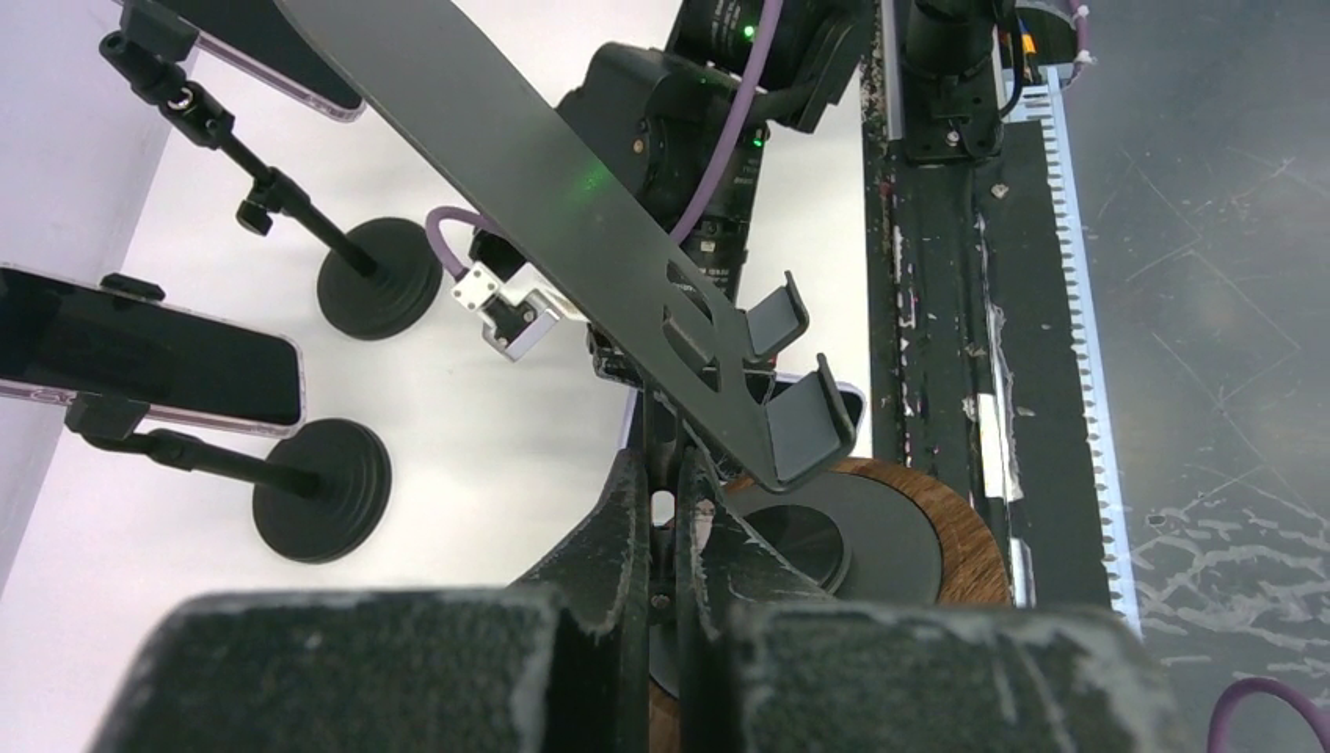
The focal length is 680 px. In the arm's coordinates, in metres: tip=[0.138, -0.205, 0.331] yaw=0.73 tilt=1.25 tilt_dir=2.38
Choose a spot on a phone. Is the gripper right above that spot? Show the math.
Phone: pixel (94, 341)
Going straight down, the gripper lands at: (784, 573)
Error right in the picture ≈ -0.317 m
Error up in the picture ≈ 0.101 m
Picture right, in the arm's axes = (cos(yaw), sin(yaw)) = (cos(0.73), sin(0.73)) = (0.745, 0.667)
Picture up, in the arm's axes = (-sin(yaw), cos(yaw)) = (-0.667, 0.745)
Move = error right × picture right + error up × picture up = -0.317 × (0.745, 0.667) + 0.101 × (-0.667, 0.745) = (-0.304, -0.136) m
Goal = tip + move = (0.138, -0.205) + (-0.304, -0.136) = (-0.166, -0.341) m
Length of the move = √((-0.304)² + (-0.136)²) = 0.333 m
Lined up (within 0.02 m)? 0.333 ≥ 0.02, so no
